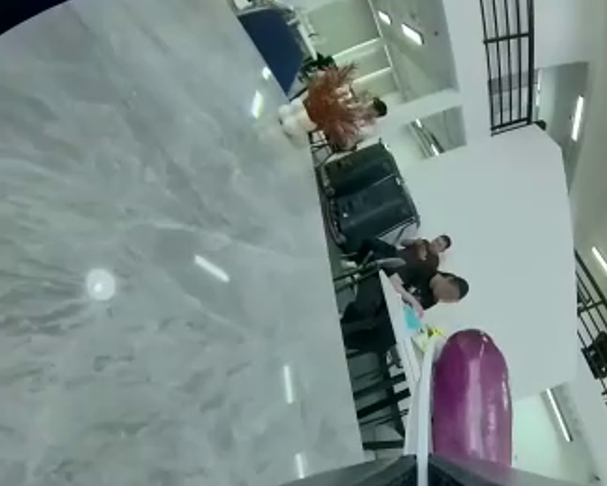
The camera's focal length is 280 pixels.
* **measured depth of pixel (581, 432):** 210.8 centimetres.
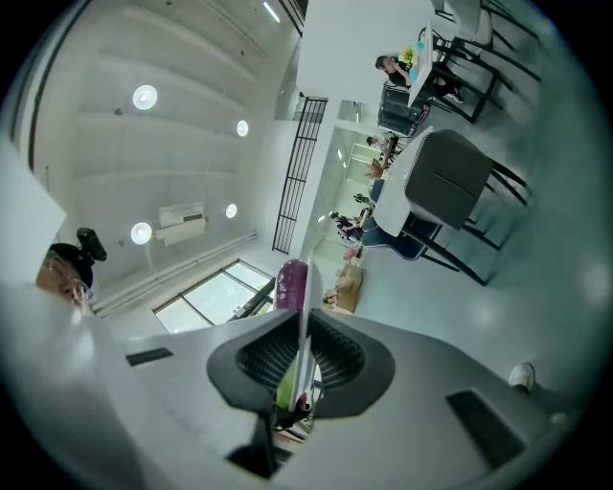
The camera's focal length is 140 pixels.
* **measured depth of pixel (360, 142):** 672.6 centimetres.
